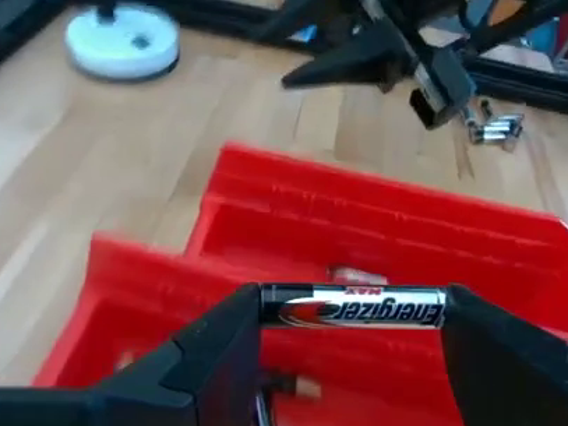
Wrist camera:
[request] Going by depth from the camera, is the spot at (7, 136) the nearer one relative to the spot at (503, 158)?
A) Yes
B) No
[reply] A
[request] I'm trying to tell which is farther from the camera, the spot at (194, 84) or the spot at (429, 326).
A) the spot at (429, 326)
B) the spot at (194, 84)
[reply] B
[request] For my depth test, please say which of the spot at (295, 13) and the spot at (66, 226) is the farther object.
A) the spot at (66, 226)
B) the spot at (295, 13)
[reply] A
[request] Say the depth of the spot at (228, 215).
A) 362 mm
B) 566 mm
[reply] A
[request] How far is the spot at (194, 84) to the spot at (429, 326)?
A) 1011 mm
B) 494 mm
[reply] B
